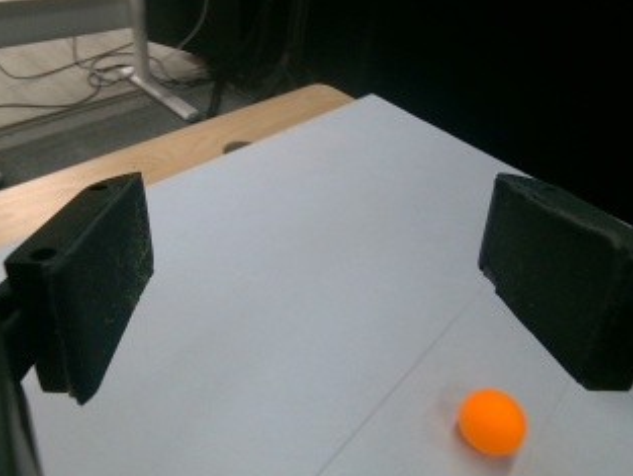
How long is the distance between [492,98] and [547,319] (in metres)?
1.327

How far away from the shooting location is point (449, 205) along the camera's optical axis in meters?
0.506

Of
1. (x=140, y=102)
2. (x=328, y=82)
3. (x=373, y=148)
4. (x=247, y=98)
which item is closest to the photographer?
(x=373, y=148)

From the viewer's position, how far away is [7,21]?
57.45 inches

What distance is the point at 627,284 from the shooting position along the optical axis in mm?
72

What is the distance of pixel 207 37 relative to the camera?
6.201ft

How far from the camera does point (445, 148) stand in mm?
606

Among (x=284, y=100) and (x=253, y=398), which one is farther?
(x=284, y=100)

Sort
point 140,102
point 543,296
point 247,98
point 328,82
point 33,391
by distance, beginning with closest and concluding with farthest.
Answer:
point 543,296 < point 33,391 < point 328,82 < point 140,102 < point 247,98

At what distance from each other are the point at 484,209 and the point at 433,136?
15.8 centimetres

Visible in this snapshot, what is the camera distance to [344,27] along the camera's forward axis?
1.540 metres

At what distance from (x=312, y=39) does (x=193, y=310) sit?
153.6cm

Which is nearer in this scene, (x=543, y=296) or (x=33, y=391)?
(x=543, y=296)

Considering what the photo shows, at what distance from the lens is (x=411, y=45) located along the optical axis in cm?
139.3

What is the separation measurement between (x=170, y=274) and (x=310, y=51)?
1515mm

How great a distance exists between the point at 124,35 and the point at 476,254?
2.603m

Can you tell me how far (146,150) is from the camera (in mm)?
519

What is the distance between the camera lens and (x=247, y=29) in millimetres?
1831

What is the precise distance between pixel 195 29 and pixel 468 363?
1.928 m

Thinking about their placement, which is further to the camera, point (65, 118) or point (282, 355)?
point (65, 118)

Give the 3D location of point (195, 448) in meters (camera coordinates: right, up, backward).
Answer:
(-0.075, -0.129, -0.264)

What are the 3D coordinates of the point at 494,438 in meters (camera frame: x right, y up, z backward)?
(0.110, -0.124, -0.278)

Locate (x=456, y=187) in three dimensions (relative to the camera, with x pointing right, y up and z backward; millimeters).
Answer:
(166, 61, -538)
